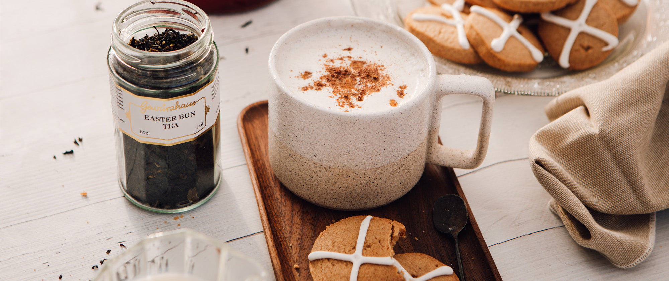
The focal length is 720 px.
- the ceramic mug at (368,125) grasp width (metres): 0.12
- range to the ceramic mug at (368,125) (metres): 0.36
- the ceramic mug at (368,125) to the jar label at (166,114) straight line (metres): 0.10
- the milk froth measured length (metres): 0.08
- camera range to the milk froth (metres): 0.40
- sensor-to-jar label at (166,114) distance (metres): 0.36
